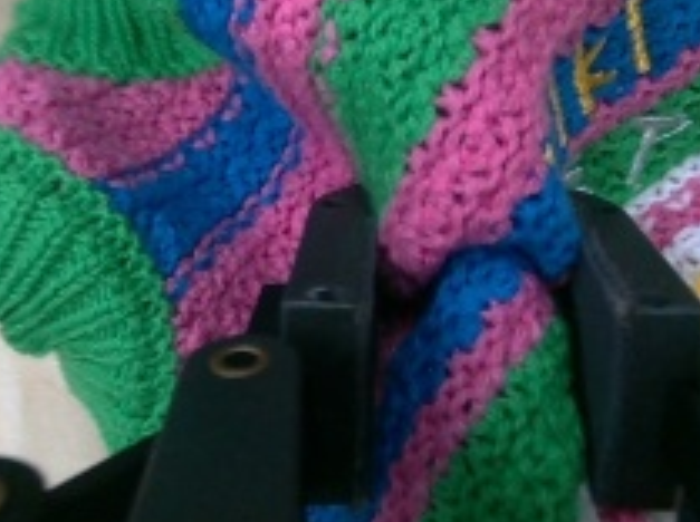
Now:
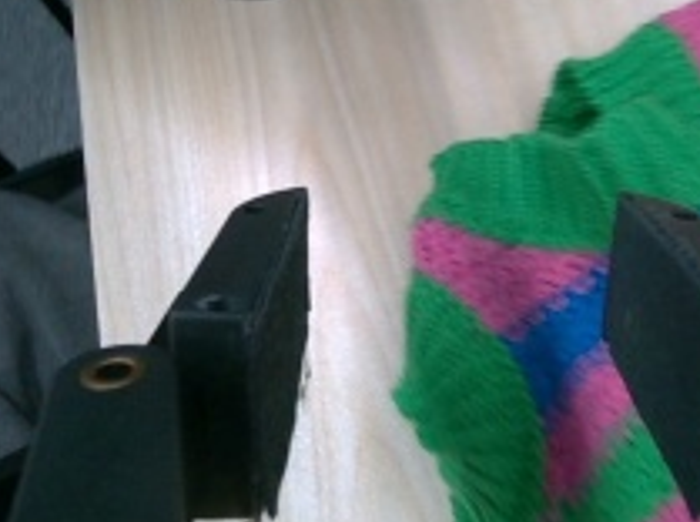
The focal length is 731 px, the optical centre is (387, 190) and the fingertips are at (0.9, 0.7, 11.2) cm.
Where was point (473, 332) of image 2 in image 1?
[54, 183]
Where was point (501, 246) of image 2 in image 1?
[108, 84]
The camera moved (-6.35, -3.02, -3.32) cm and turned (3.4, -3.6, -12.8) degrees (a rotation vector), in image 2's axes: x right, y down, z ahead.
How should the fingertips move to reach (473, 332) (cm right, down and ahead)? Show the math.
Match in image 1: (54, 183)
Lens distortion: small
Corrected for the turn = (54, 183) rotated by (-3.4, 3.6, 12.8) degrees = (113, 159)
Disparity in x = 113 - 473 = -360 px
Pixels from centre = 113 - 387 = -274 px
Depth = (focal length × move right - pixels from centre × move ahead) / disparity = (731 × (-6.35) - (-274) × (-3.32)) / (-360) = (-4641.85 - 909.68) / (-360) = -5551.53 / (-360) = 15.4 cm
Right of the camera = (x - centre x) × depth / focal length = (473 - 387) × 15.4 / 731 = 1.8 cm
Down from the camera = (y - centre y) × depth / focal length = (332 - 190) × 15.4 / 731 = 3.0 cm
From the fingertips = (right, down, depth) - fingertips = (1.8, 3.0, 15.4) - (0.9, 0.7, 11.2) = (0.9, 2.3, 4.2) cm
Would closing now pinch that exact spot? no
